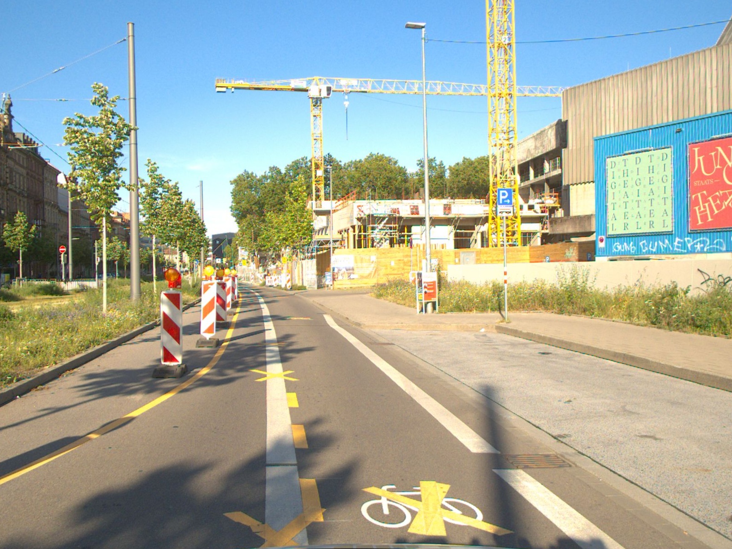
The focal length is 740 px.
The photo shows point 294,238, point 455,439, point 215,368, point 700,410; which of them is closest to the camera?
point 455,439

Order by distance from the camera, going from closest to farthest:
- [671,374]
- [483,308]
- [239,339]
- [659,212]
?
[671,374], [239,339], [483,308], [659,212]

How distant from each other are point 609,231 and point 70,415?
39.4m

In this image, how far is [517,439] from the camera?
695cm

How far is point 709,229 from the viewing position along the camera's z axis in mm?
37608

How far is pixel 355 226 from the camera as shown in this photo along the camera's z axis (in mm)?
71135

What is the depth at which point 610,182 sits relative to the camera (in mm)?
42811

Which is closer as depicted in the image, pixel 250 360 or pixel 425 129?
pixel 250 360

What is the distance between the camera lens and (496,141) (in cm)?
6957

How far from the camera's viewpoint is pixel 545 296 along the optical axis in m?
21.8

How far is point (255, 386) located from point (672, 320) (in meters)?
9.30

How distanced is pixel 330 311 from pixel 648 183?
2178 centimetres

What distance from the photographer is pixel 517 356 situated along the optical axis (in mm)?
12892

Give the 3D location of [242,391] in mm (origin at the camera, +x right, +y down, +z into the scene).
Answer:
(-1554, 1406, 9291)

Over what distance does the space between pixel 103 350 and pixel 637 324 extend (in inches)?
427

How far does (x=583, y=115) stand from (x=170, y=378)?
65.7 meters

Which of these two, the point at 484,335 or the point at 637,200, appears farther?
the point at 637,200

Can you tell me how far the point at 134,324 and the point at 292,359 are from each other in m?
7.71

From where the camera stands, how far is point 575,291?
20.0 m

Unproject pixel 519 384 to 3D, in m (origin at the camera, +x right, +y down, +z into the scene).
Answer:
(2.04, 1.41, 9.91)

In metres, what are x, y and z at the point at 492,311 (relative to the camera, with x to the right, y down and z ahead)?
(3.81, 1.05, 22.26)

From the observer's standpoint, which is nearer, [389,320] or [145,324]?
[145,324]

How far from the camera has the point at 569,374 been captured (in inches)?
416
